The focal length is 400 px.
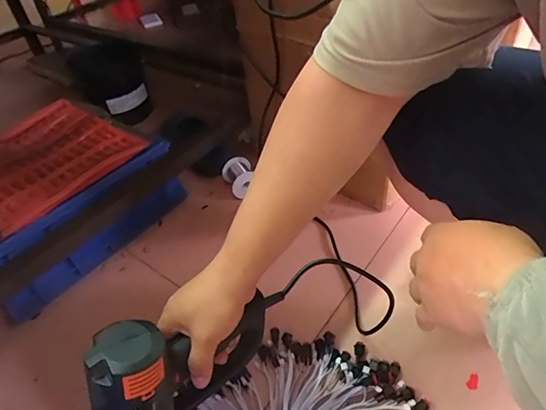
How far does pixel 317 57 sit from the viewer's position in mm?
353

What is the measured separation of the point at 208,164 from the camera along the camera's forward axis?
852mm

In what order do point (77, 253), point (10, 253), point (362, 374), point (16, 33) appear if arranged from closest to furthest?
point (362, 374), point (10, 253), point (77, 253), point (16, 33)

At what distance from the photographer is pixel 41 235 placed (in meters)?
0.636

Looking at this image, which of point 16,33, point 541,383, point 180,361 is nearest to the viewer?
point 541,383

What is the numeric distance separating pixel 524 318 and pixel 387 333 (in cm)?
41.5

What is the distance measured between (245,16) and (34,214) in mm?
487

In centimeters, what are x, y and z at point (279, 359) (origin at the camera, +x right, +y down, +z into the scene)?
(0.9, 23.0, 58.9)

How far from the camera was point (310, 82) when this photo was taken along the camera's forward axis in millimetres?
358

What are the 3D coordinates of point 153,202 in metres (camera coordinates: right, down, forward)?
(-0.235, -0.005, 0.783)

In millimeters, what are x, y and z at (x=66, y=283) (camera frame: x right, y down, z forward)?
(-372, 142, 716)

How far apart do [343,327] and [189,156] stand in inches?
17.50

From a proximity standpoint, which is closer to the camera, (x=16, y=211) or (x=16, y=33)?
(x=16, y=211)

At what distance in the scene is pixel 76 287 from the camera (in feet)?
2.352

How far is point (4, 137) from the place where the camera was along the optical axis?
768 mm

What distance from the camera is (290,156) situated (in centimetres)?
36.3

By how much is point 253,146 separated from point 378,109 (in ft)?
2.287

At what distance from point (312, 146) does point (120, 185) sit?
479 millimetres

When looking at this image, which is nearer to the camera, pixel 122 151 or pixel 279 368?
pixel 279 368

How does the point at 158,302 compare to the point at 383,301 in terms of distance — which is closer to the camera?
the point at 383,301

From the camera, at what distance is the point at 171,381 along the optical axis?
38.9 cm

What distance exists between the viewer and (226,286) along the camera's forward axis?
0.371 m

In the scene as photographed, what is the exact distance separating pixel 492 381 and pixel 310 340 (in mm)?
250
